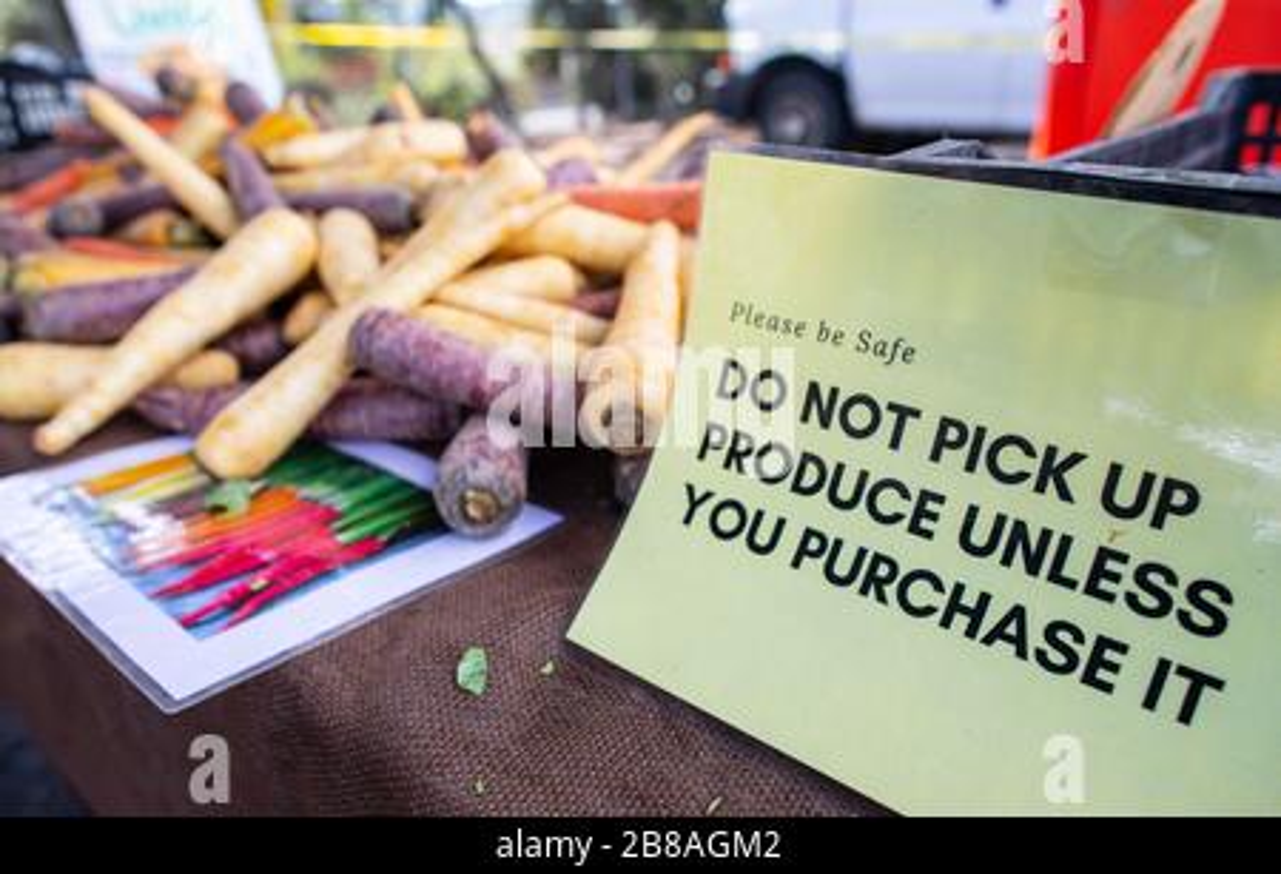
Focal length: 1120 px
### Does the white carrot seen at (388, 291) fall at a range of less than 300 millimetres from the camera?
no

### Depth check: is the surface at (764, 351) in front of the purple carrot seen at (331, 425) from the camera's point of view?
yes

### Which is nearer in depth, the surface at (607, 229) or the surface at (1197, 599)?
the surface at (1197, 599)

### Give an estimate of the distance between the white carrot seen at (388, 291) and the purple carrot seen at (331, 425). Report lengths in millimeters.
70 millimetres

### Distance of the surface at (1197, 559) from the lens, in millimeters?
311 millimetres

